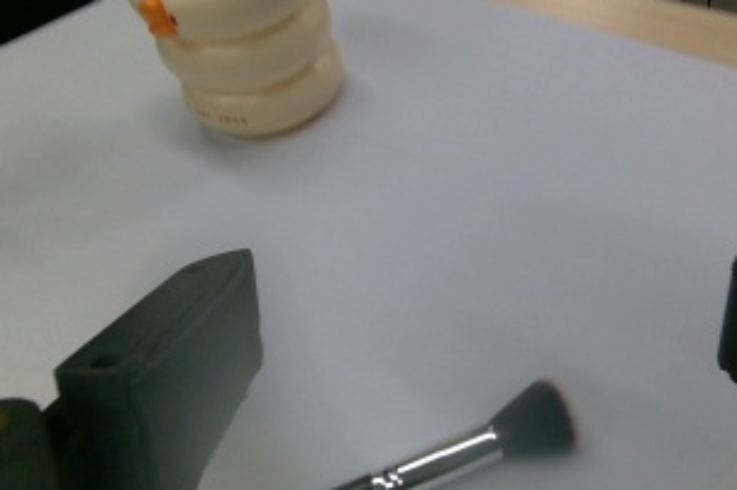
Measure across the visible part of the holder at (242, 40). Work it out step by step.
Real size ≈ 9.6 cm
Edges: (154, 41), (333, 41)
Apparent size = 333 - 154 = 179 px
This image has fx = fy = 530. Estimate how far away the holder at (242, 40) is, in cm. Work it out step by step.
Distance from the camera = focal length · real size / apparent size = 530 · 9.6 / 179 = 28.4 cm
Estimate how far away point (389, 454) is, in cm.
19.7
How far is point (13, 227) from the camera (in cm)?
29.8
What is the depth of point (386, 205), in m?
0.279
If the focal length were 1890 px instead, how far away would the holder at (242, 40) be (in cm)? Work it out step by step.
Distance from the camera = focal length · real size / apparent size = 1890 · 9.6 / 179 = 101.4 cm
